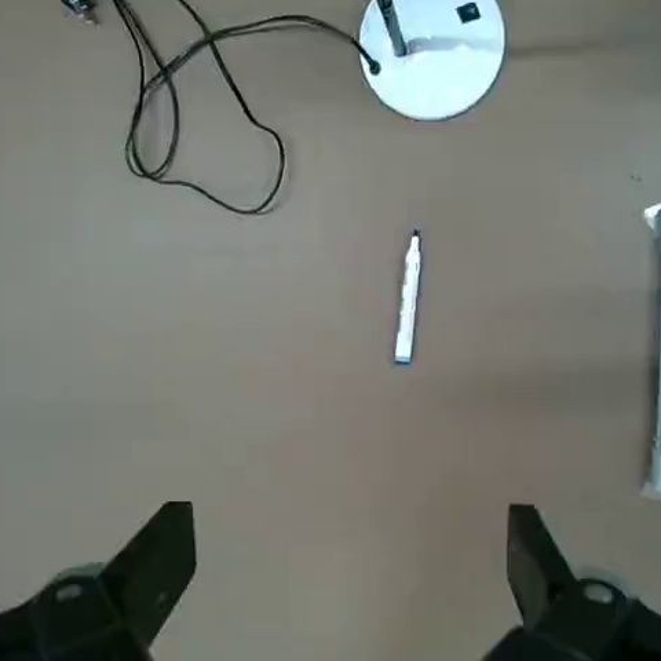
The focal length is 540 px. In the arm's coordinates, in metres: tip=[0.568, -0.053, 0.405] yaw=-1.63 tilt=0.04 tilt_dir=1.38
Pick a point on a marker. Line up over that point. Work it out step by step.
Marker: pixel (415, 251)
Where the gripper would land: (395, 339)
Gap right in the image ≈ 0.021 m
Gap up in the image ≈ 0.091 m
Image right, in the arm's axes = (cos(yaw), sin(yaw)) = (cos(-1.63), sin(-1.63)) = (-0.059, -0.998)
Image up, in the arm's axes = (-sin(yaw), cos(yaw)) = (0.998, -0.059)
Move = gap right · image right + gap up · image up = 0.021 · (-0.059, -0.998) + 0.091 · (0.998, -0.059) = (0.090, -0.026) m
Goal = tip + move = (0.568, -0.053) + (0.090, -0.026) = (0.658, -0.079) m
Length of the move = √(0.090² + (-0.026)²) = 0.094 m
Lined up before the move (within 0.02 m)? 0.094 ≥ 0.02, so no
